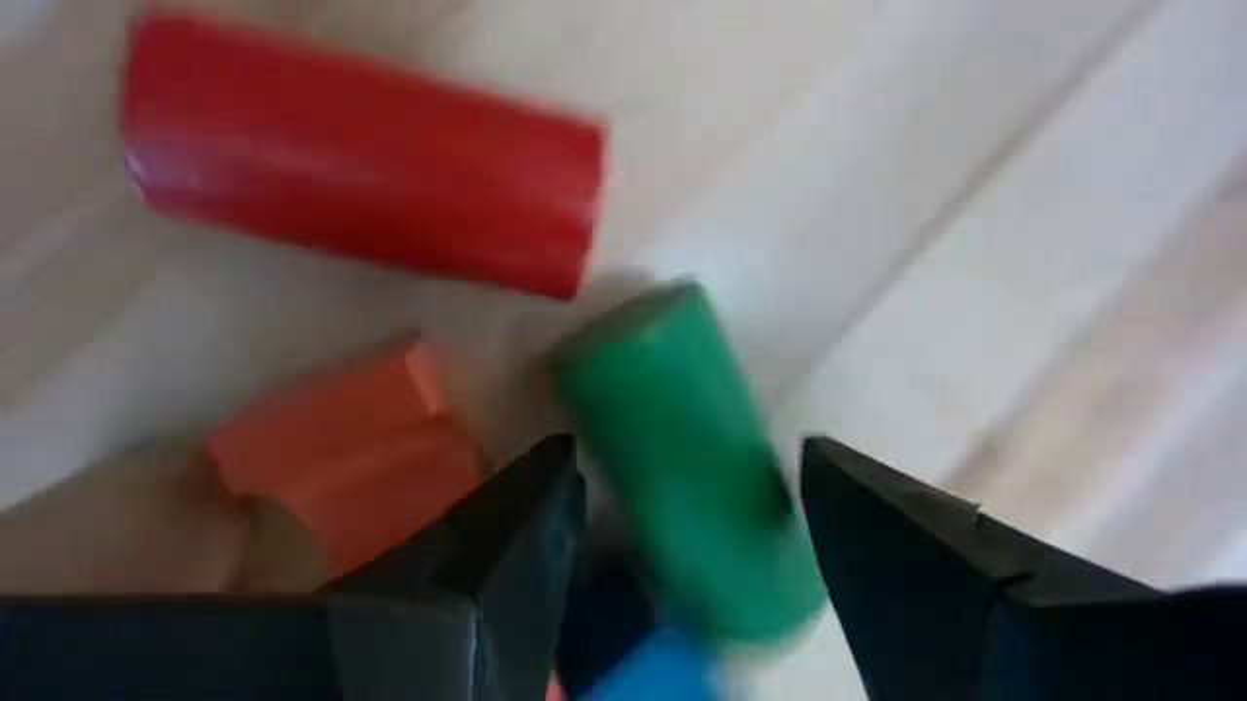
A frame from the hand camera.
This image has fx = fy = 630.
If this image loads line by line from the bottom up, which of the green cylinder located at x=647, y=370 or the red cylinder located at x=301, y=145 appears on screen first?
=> The green cylinder.
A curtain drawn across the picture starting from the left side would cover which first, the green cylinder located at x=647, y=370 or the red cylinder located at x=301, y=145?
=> The red cylinder.
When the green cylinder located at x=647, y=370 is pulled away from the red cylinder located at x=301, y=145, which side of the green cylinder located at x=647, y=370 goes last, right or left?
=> Left.
